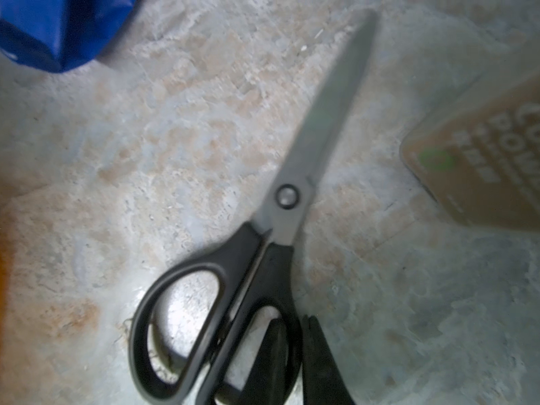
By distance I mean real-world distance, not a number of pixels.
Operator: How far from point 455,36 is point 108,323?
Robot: I get 18.6cm.
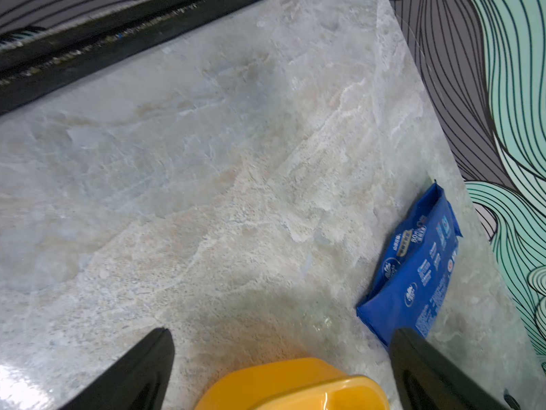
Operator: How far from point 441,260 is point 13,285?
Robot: I get 40.5cm.
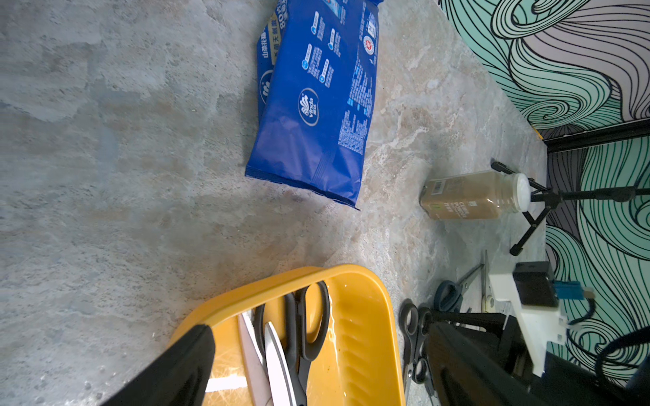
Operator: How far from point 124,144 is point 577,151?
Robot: I get 99.9cm.
